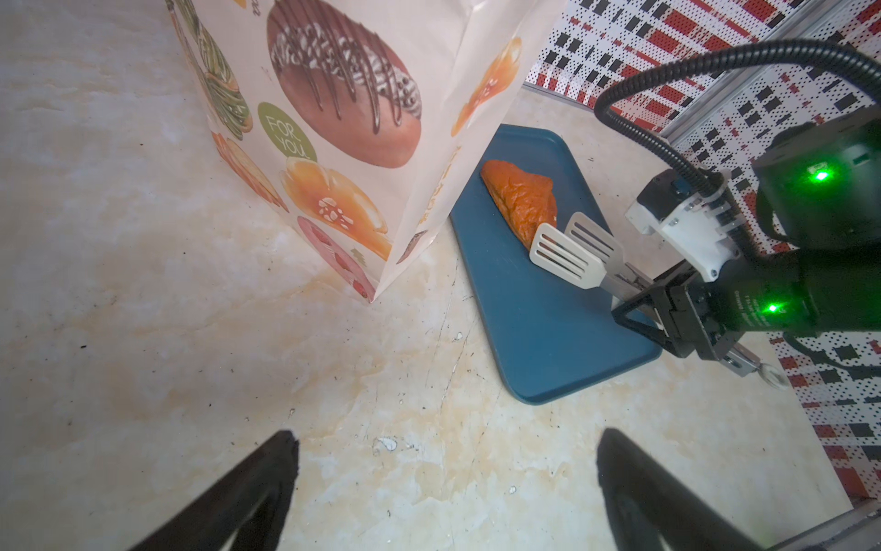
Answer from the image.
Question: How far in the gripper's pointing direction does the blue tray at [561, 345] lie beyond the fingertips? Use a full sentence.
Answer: Along where the gripper points, the separation between its tips and the blue tray at [561, 345] is 9.2 in.

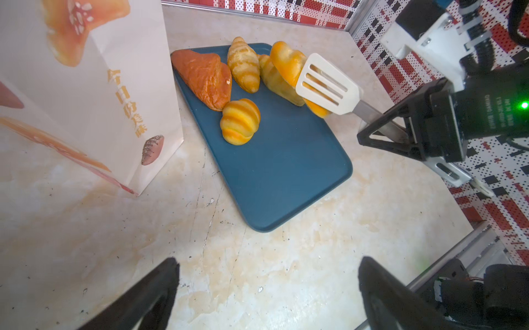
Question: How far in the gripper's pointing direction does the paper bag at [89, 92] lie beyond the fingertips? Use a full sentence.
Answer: Along where the gripper points, the separation between its tips and the paper bag at [89, 92] is 3.0 in.

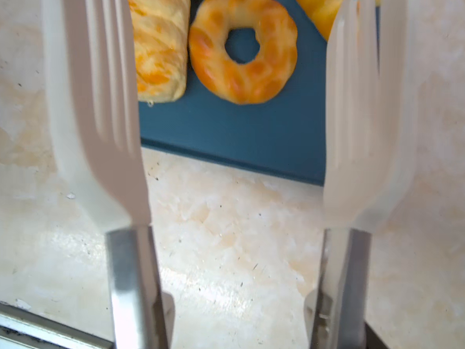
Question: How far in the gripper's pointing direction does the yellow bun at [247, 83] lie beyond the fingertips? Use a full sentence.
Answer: Along where the gripper points, the separation between its tips and the yellow bun at [247, 83] is 7.4 in.

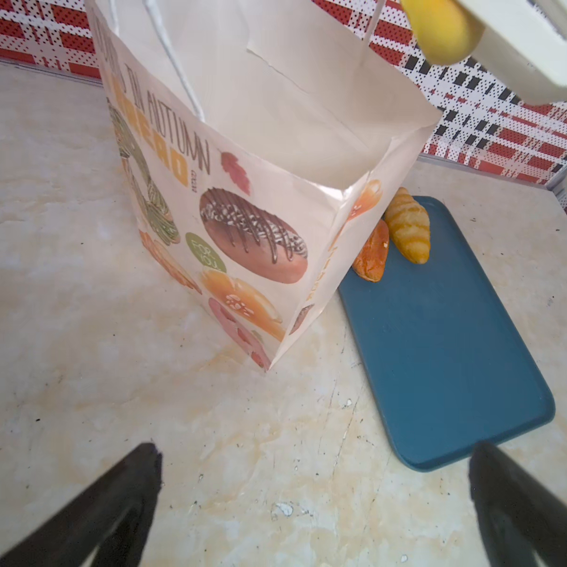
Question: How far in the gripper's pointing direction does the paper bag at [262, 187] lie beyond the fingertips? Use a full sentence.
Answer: Along where the gripper points, the separation between its tips and the paper bag at [262, 187] is 3.7 in.

